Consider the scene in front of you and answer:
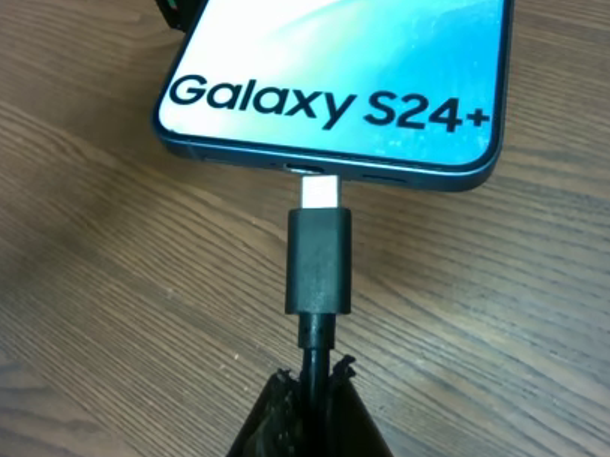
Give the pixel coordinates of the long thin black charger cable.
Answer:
(319,340)

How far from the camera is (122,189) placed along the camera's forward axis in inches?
14.60

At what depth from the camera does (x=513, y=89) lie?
0.317m

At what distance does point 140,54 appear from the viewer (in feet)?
1.358

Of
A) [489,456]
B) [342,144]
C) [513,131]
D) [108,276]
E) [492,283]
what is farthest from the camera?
[108,276]

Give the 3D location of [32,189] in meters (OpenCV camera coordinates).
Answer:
(-0.217, -0.031, 0.394)

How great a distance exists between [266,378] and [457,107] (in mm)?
236

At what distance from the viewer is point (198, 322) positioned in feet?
1.047

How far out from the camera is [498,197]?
0.295 metres

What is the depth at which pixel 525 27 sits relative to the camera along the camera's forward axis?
329 millimetres

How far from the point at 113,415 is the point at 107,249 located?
114 millimetres

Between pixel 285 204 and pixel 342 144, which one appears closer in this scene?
pixel 342 144

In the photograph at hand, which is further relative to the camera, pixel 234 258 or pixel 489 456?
pixel 234 258

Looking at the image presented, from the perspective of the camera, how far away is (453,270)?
287 mm

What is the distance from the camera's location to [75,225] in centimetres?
37.1

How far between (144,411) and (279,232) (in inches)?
5.53

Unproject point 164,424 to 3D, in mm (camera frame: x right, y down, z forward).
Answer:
(-86, 121, 303)

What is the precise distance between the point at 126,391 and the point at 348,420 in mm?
282
